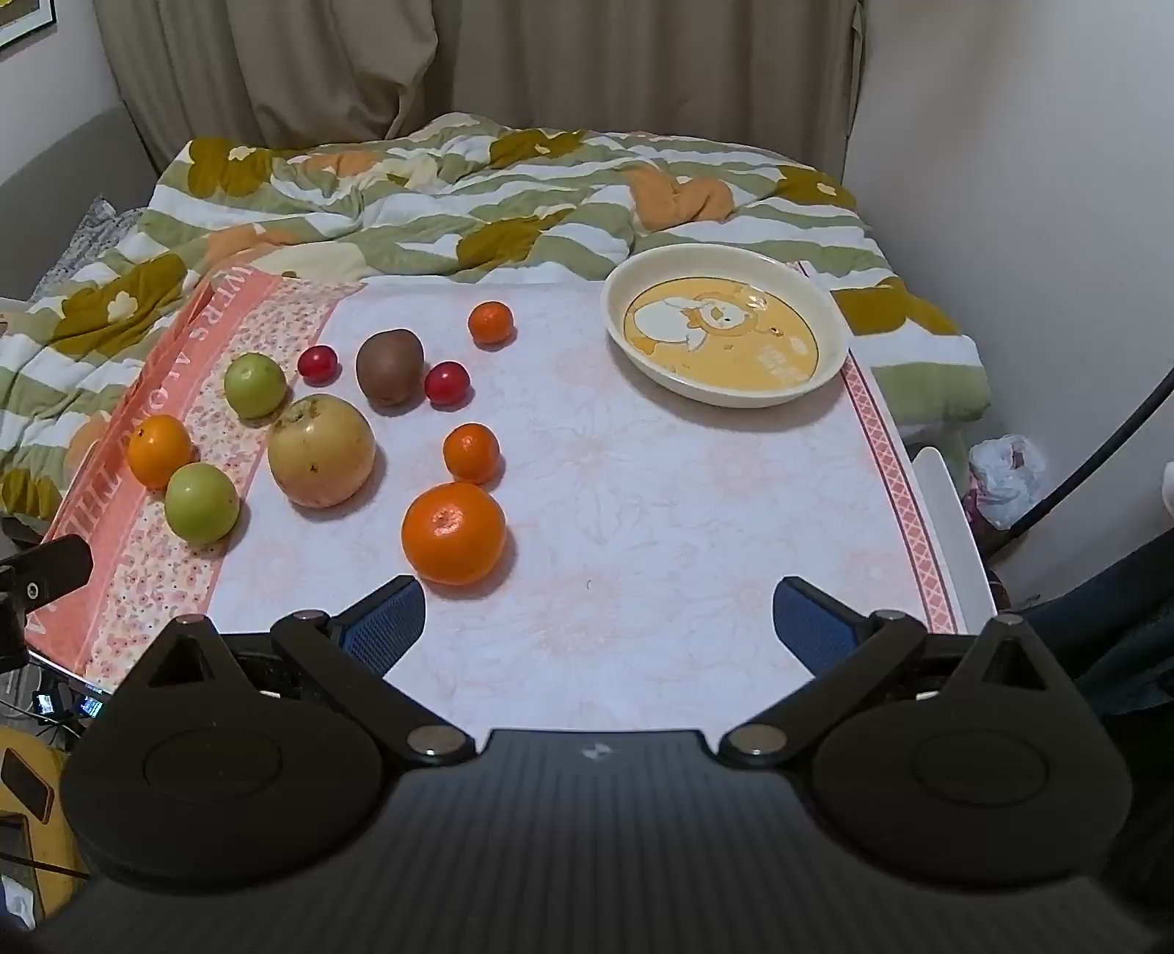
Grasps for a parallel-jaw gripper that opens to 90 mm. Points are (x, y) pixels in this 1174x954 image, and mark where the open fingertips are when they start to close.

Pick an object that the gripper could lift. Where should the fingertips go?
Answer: [[395, 571], [524, 521]]

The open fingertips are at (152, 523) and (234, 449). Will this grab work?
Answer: No

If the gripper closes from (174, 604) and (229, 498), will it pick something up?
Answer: No

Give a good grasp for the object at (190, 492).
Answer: [[172, 551], [244, 474]]

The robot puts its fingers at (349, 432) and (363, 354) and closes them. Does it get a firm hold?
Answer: No

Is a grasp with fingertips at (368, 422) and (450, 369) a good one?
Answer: No

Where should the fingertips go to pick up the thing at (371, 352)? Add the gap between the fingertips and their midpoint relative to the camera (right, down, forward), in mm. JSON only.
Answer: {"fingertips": [[345, 393], [442, 357]], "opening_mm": 81, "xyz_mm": [-154, -58, 398]}

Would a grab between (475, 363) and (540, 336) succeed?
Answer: No

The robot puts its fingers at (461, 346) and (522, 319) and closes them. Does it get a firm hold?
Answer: Yes

